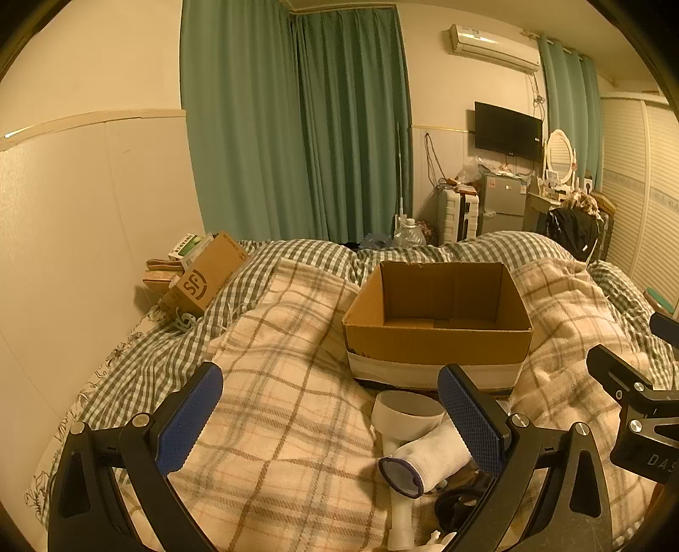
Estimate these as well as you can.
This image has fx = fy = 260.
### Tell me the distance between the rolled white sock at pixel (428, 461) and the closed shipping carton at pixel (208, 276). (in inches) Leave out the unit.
20.3

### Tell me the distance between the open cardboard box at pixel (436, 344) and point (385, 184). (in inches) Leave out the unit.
87.3

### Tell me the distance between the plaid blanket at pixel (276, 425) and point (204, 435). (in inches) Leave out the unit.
3.0

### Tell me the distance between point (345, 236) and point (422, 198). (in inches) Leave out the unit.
32.5

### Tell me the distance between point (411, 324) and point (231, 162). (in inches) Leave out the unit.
41.8

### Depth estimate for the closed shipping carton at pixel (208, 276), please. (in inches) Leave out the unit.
20.3

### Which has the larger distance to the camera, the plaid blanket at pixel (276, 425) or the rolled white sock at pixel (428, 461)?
plaid blanket

